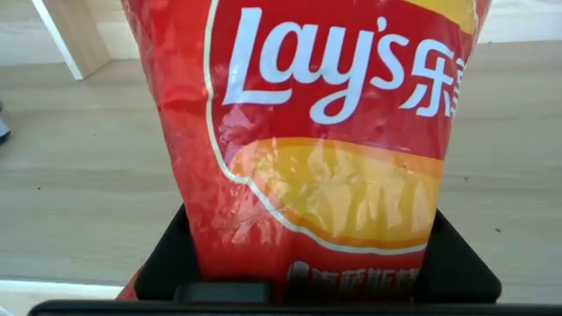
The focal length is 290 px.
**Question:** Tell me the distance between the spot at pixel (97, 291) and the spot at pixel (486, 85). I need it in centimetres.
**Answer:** 53.1

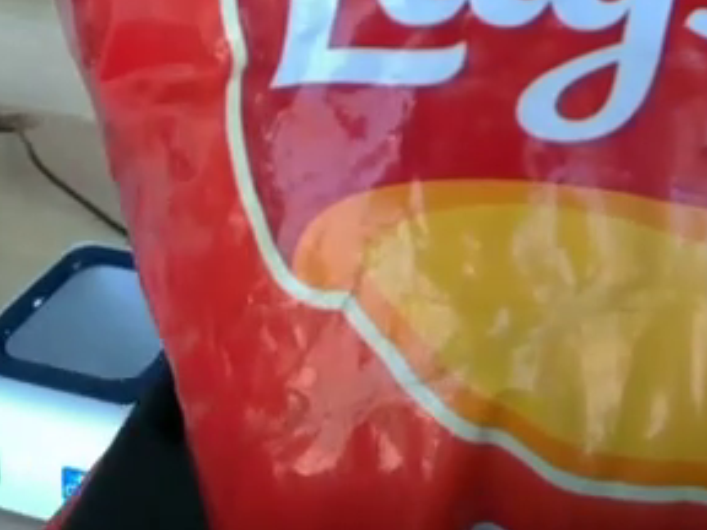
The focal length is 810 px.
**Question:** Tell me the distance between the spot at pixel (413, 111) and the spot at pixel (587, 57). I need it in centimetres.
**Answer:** 1.4

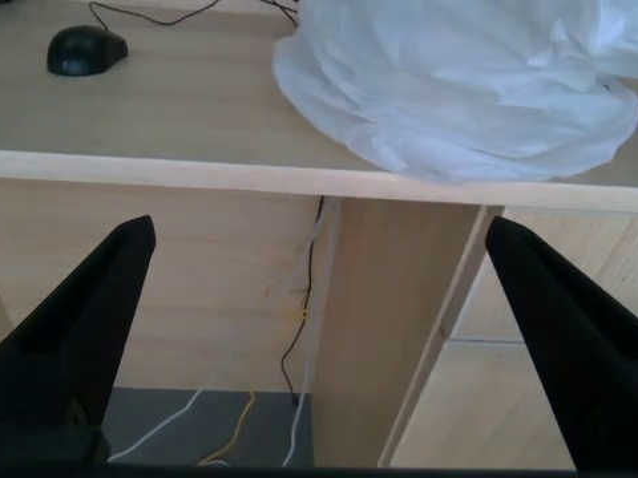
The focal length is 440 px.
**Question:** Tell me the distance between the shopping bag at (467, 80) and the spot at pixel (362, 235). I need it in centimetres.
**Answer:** 41.1

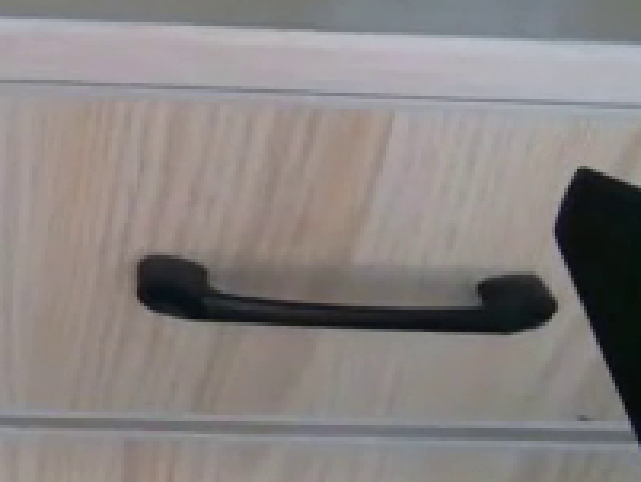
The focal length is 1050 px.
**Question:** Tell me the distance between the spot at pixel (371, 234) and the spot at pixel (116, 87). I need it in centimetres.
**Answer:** 9.3

